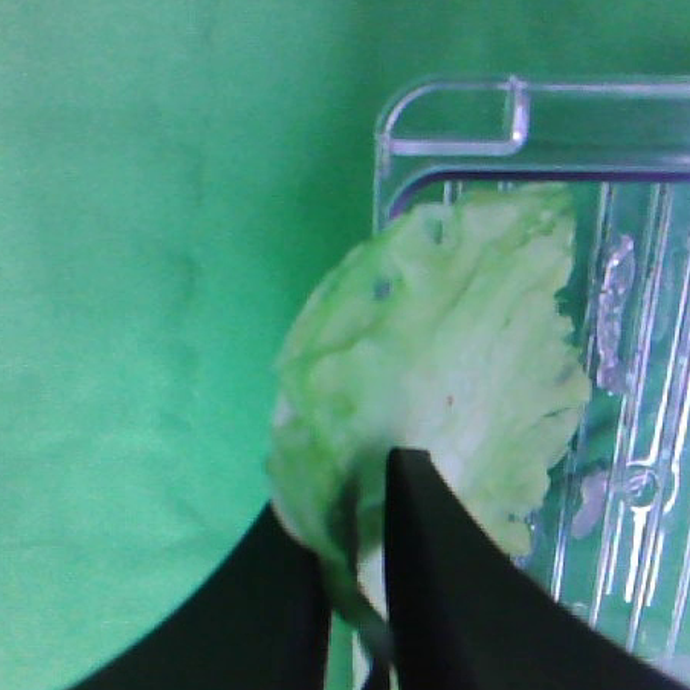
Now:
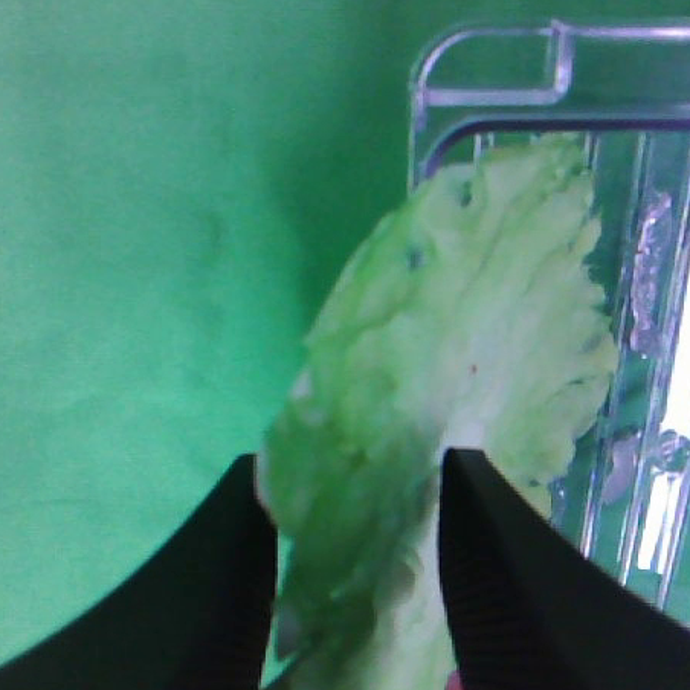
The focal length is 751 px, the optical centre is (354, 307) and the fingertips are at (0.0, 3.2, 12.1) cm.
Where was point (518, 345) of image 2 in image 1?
[496, 379]
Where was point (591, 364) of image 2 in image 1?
[565, 396]
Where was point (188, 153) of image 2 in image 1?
[162, 199]
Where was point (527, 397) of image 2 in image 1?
[505, 430]
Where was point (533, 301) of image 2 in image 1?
[510, 335]
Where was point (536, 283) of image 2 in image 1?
[514, 318]
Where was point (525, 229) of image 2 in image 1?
[505, 268]
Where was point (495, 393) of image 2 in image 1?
[474, 426]
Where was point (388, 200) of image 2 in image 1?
[358, 243]
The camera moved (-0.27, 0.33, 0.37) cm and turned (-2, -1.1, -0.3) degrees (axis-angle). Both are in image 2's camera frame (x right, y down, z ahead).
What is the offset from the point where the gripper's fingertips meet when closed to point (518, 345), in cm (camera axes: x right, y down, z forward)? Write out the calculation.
In image 1: (496, 379)
Lens distortion: small
Without the rotation = (496, 379) rotated by (2, 1.1, 0.3) degrees = (510, 354)
Shift in y = 354 − 345 = 9 px, too small to triangulate
Depth ≈ 13.7 cm
Right of the camera = (x − centre x) × depth / focal length = (518 − 354) × 13.7 / 751 = 3.0 cm
Down from the camera = (y − centre y) × depth / focal length = (345 − 307) × 13.7 / 751 = 0.7 cm
Offset = (right, down, depth) − fingertips = (3.0, 0.7, 13.7) − (0.0, 3.2, 12.1) = (3.0, -2.5, 1.6) cm
Between the fingers? no
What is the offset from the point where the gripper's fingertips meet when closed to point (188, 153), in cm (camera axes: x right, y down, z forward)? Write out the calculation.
In image 1: (162, 199)
Lens distortion: small
Without the rotation = (162, 199) rotated by (2, 1.1, 0.3) degrees = (177, 172)
Shift in y = 172 − 153 = 19 px
Pixels from centre = 172 − 307 = -135 px
Depth = (focal length × move down − pixels from centre × move ahead) / shift = (751 × 0.33 − (-135) × 0.37) / 19 = (247.83 − (-49.95)) / 19 = 297.78 / 19 = 15.7 cm
Right of the camera = (x − centre x) × depth / focal length = (188 − 354) × 15.7 / 751 = -3.5 cm
Down from the camera = (y − centre y) × depth / focal length = (153 − 307) × 15.7 / 751 = -3.2 cm
Offset = (right, down, depth) − fingertips = (-3.5, -3.2, 15.7) − (0.0, 3.2, 12.1) = (-3.5, -6.4, 3.6) cm
Between the fingers? no
